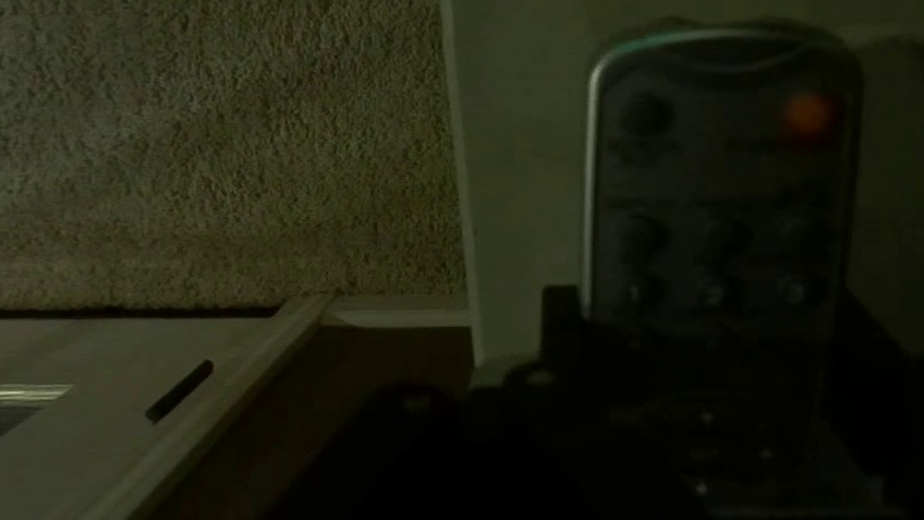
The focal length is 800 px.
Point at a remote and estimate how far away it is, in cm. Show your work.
Pixel: (720, 101)
Edge pixels: (583, 259), (844, 268)
Span in the image = √((844 - 583)² + (268 - 259)²) = 261 px
Real span ≈ 4.6 cm
Depth = focal length × real span / span in the image = 800 × 4.6 / 261 = 14.1 cm
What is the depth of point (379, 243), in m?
0.948
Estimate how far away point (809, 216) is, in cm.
13.9
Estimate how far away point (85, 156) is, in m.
0.950
